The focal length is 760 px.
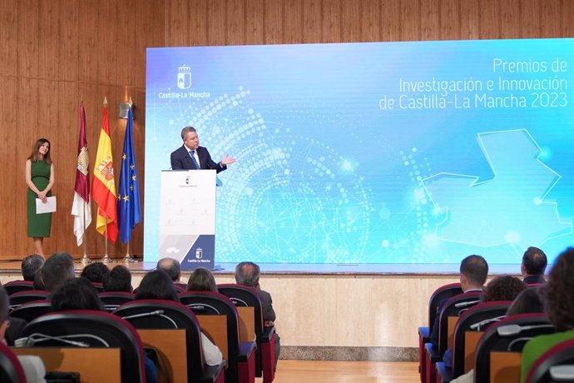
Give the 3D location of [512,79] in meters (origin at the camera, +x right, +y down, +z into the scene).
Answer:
(2.54, -1.26, 8.55)

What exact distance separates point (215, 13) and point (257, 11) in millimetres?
533

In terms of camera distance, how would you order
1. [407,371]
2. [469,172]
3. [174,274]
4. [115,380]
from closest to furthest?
[115,380] < [174,274] < [407,371] < [469,172]

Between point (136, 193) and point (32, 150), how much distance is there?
4.23 ft

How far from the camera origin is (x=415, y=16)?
916 centimetres

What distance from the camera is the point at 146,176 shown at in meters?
8.95

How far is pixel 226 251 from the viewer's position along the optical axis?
8.81m

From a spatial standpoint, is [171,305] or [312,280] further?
[312,280]

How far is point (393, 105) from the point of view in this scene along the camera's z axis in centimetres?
869

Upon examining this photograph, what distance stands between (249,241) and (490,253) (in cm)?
273

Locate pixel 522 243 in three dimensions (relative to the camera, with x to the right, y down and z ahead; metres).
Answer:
(2.64, 0.58, 8.47)

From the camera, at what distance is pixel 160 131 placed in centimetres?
895

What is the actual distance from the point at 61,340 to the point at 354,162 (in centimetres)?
667

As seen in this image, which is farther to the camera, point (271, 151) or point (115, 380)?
point (271, 151)

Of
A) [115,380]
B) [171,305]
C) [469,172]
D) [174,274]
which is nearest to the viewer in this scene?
[115,380]

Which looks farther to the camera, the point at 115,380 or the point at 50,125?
the point at 50,125

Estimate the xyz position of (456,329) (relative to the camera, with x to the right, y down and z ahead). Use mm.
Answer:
(639, 520, 2857)

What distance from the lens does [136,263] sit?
8.30m

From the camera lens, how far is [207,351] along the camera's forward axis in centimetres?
322

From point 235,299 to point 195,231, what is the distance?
7.49ft

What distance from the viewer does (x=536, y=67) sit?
28.0 ft

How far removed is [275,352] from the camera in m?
5.32

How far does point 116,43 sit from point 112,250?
2620mm
